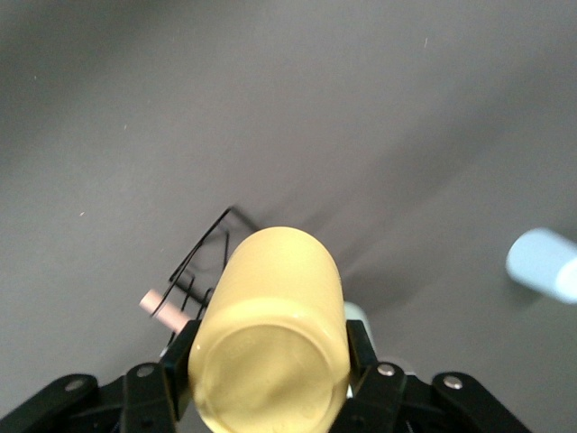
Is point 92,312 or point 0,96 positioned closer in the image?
point 0,96

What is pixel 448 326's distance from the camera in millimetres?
510

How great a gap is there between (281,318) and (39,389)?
57.4 cm

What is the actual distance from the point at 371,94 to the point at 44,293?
50.5 centimetres

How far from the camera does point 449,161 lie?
0.453m

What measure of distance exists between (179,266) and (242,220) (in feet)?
0.343

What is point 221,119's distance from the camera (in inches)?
16.81

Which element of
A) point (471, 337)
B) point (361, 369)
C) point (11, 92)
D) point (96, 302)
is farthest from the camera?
point (471, 337)

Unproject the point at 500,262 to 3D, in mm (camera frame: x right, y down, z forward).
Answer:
(297, 63, 490)

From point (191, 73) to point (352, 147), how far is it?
21.6 centimetres

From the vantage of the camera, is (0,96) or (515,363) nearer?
(0,96)

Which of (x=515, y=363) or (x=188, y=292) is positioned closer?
(x=188, y=292)

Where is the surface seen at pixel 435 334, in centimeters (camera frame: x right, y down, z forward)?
(21.4, 17.2, 51.2)

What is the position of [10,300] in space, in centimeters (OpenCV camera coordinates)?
(-38.1, 11.3, 46.9)

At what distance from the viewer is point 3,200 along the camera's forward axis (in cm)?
43.7

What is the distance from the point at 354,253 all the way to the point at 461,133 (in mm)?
207

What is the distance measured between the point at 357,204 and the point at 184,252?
0.782 ft

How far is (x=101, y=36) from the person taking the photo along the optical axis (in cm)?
40.0

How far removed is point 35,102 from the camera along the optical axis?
41.2 cm

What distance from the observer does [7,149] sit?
423 millimetres

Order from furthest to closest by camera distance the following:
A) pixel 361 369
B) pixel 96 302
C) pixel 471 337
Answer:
pixel 471 337 > pixel 96 302 > pixel 361 369

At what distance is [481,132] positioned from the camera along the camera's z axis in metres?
0.446

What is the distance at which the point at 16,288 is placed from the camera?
1.526 feet
